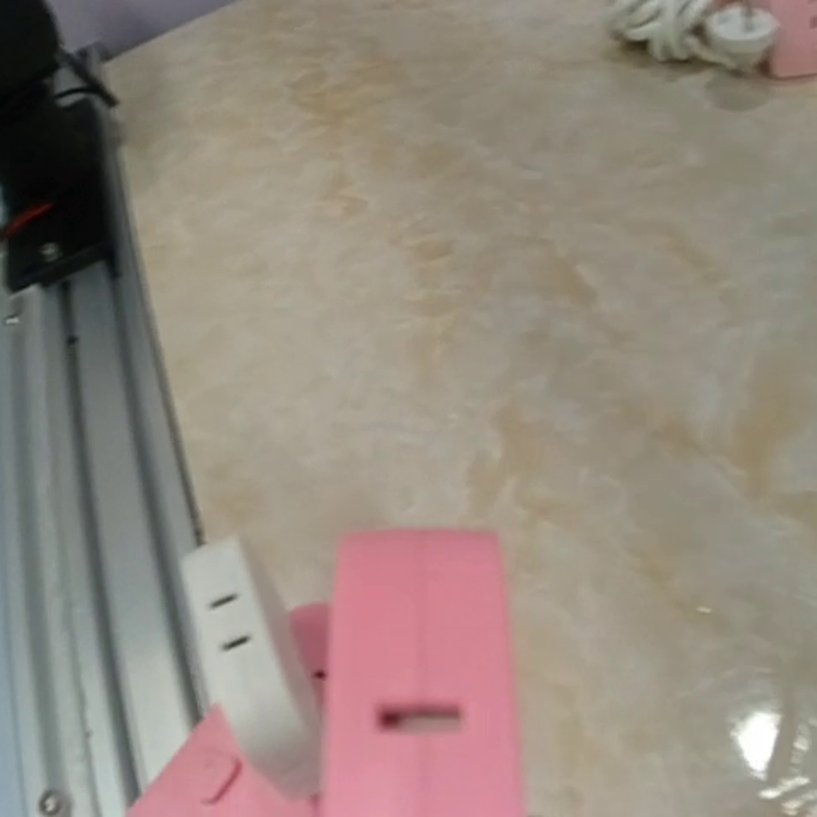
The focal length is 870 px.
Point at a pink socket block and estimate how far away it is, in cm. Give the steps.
Position in the image: (422, 727)
Edge pixels: (329, 674), (511, 674)
Span in the image = 511 - 329 = 182 px
True span ≈ 1.6 cm
Distance from the camera = focal length * true span / span in the image = 870 * 1.6 / 182 = 7.6 cm
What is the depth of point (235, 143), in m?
0.512
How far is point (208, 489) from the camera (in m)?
0.352
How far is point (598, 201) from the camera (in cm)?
39.8
